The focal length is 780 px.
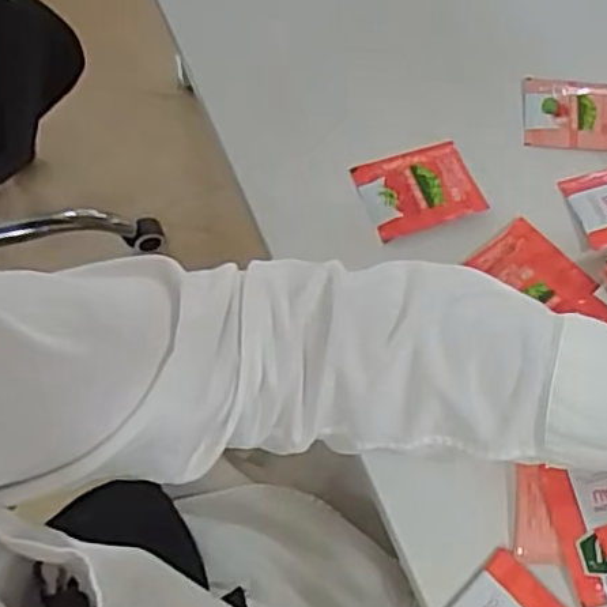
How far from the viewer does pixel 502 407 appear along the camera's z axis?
0.321 meters

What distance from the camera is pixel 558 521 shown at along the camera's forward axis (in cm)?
39.0

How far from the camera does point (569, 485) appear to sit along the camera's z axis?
39.6 cm

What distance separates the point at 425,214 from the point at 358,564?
22.3 cm

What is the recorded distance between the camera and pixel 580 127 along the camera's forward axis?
53.2 centimetres

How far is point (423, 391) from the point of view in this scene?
12.95 inches

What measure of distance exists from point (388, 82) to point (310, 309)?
53.42 inches

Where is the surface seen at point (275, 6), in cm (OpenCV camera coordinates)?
(-5.1, -60.9, 160.4)

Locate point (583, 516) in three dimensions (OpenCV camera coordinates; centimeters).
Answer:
(14.6, 11.1, 38.9)

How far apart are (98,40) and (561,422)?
190.9 cm

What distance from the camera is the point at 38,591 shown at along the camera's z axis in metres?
0.387

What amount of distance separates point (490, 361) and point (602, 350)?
1.90 inches

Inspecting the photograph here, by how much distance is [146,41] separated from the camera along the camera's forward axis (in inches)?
77.56

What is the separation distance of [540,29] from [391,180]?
1.010 m

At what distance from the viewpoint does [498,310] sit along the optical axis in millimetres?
333

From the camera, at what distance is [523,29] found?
1356 mm

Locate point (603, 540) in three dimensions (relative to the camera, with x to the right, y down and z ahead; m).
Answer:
(0.155, 0.123, 0.384)

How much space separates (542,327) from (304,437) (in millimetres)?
123
